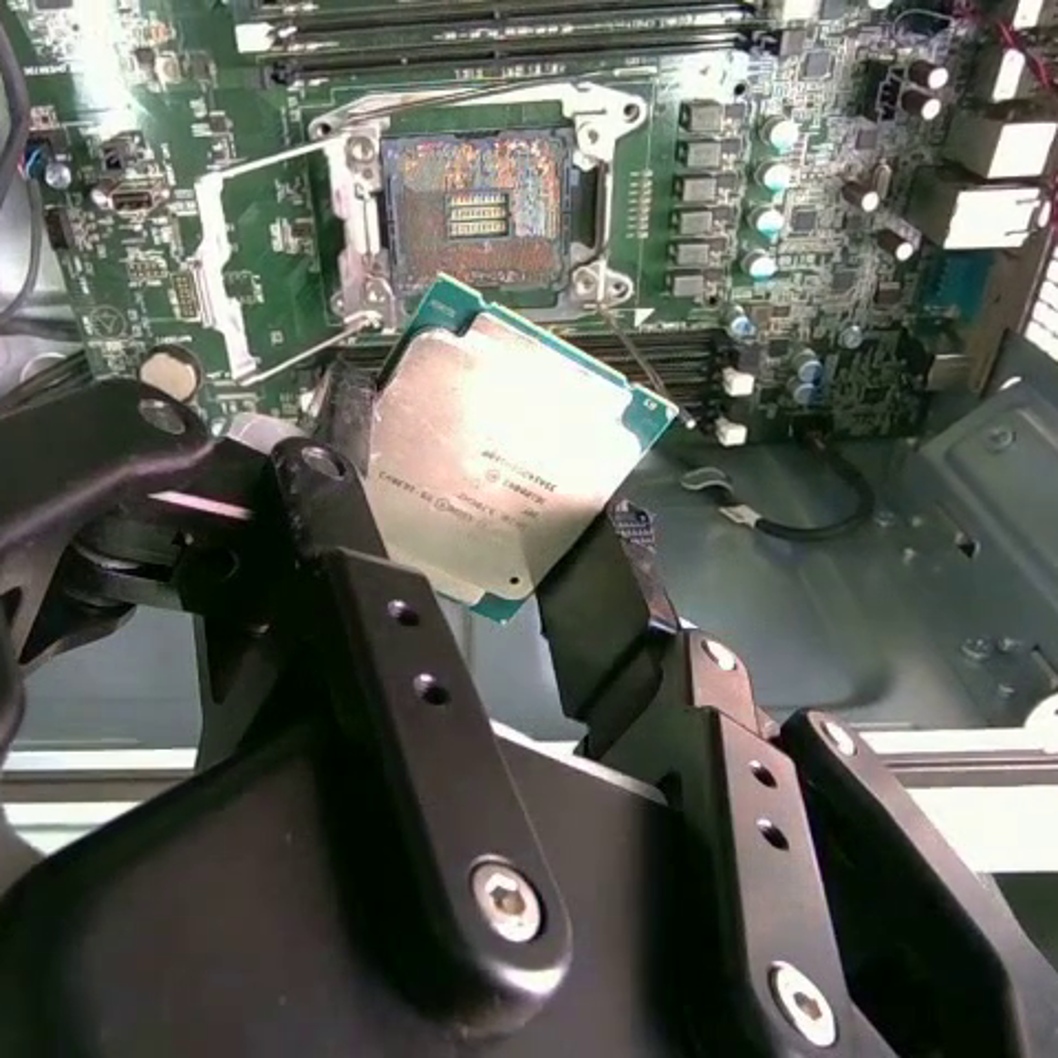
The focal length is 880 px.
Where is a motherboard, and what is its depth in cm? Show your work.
Pixel: (759, 203)
Opposite edges: (47, 222), (1041, 222)
Size in the image = 1041 − 47 = 994 px
Physical size ≈ 30.4 cm
Depth = focal length × physical size ÷ size in the image = 880 × 30.4 ÷ 994 = 26.9 cm
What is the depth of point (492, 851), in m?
0.066
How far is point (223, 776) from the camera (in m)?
0.071
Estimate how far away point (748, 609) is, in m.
0.263
